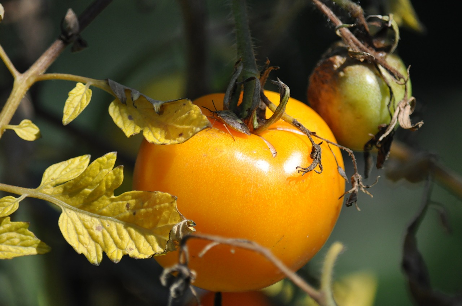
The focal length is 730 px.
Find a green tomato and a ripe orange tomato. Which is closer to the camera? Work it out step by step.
Green tomato: pixel (354, 96), depth ≈ 24.8 cm
Ripe orange tomato: pixel (248, 196), depth ≈ 22.2 cm
Compare the depths: 22.2 < 24.8
Closer: ripe orange tomato
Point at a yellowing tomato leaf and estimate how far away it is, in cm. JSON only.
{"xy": [110, 210], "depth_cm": 22.2}
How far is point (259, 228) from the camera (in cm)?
22.3
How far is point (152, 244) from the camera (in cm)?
21.7
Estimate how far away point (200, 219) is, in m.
0.223
